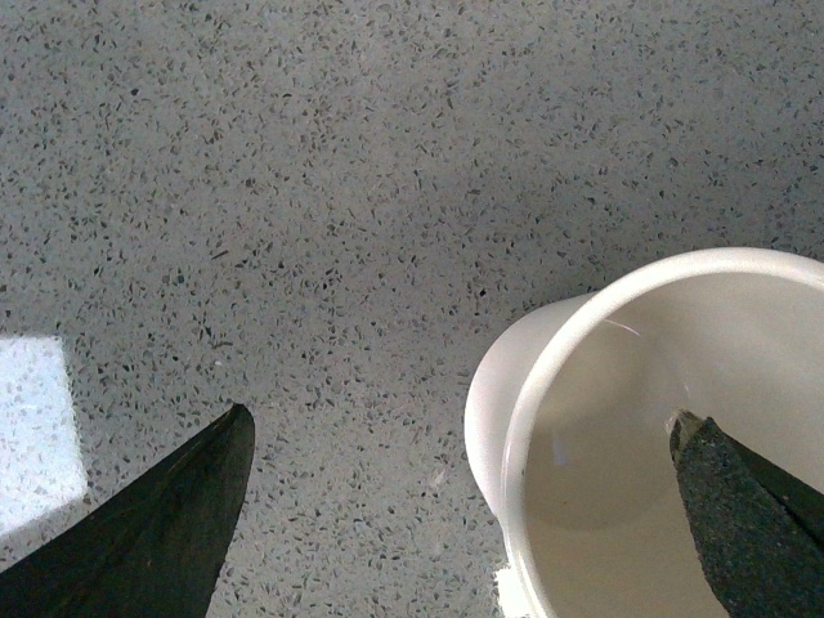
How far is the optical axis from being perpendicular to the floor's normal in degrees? 84
